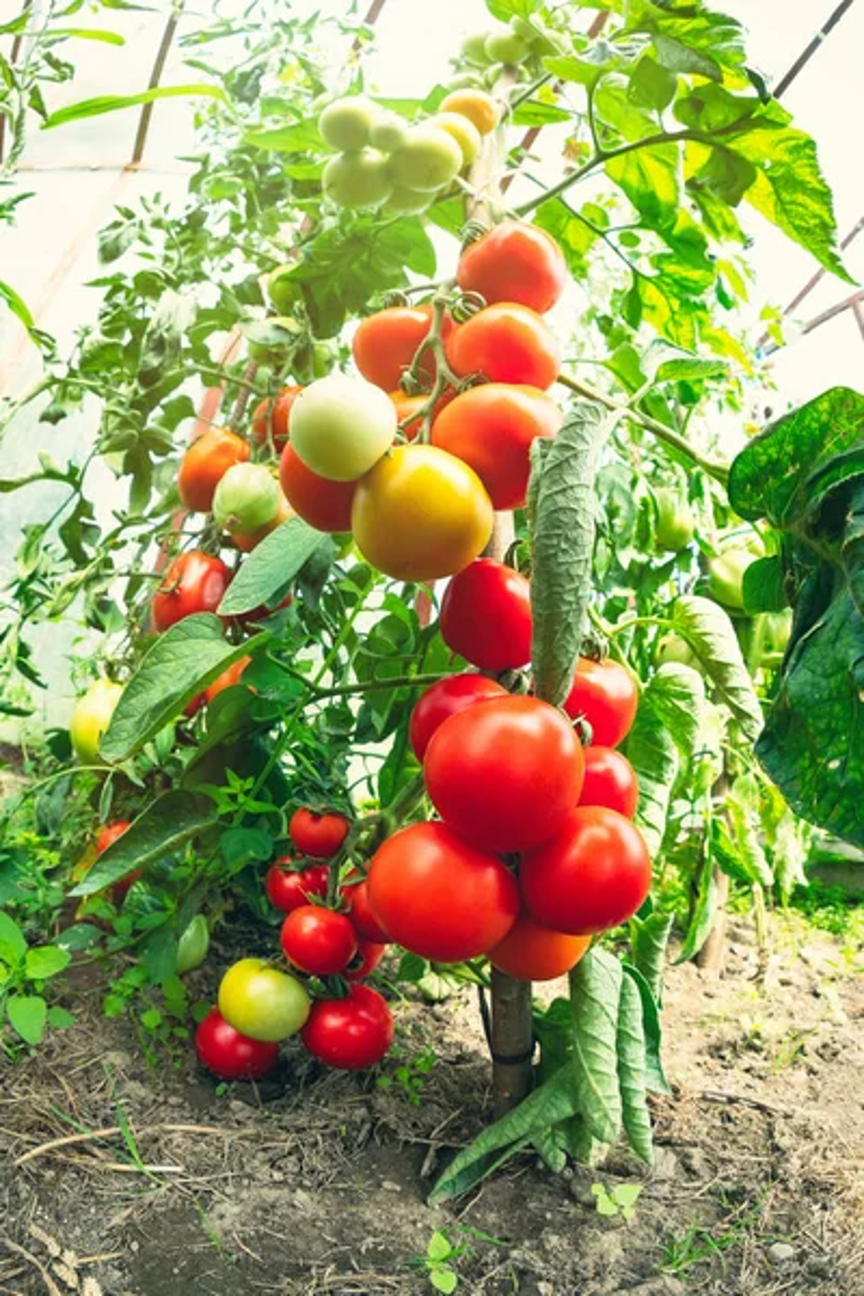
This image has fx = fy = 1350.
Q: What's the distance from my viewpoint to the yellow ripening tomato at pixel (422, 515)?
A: Close to 71.4 centimetres.
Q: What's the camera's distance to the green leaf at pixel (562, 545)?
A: Roughly 69.4 centimetres from the viewpoint.
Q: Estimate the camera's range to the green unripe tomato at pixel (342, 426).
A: Close to 69.7 centimetres.
